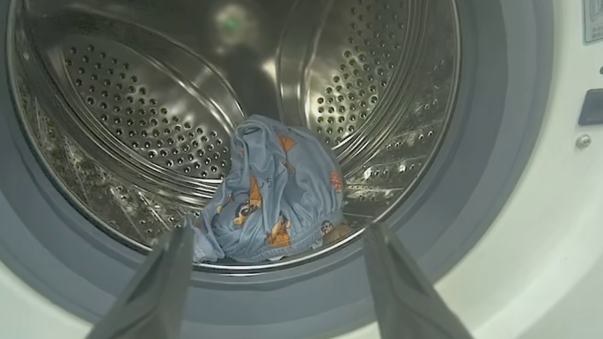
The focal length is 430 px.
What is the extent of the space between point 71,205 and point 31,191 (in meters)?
0.049

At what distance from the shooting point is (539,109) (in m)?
0.245

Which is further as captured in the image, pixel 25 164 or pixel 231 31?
pixel 231 31

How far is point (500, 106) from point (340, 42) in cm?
33.0

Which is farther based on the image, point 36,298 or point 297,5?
point 297,5

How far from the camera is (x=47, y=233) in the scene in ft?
0.812

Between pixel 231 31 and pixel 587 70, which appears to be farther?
pixel 231 31

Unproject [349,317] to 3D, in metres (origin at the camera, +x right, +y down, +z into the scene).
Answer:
(0.033, 0.104, 0.304)

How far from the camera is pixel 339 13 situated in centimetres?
52.3

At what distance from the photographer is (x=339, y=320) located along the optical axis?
0.999ft

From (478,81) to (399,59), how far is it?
331mm

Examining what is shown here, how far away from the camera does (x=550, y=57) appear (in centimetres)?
23.0

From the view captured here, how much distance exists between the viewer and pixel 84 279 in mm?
255

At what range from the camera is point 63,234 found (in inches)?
10.40

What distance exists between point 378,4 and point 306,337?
0.399 metres

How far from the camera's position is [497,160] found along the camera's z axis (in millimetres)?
258

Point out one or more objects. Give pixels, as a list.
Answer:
- drum (150, 118)

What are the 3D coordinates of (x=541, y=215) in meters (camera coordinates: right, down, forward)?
(0.157, 0.030, 0.287)
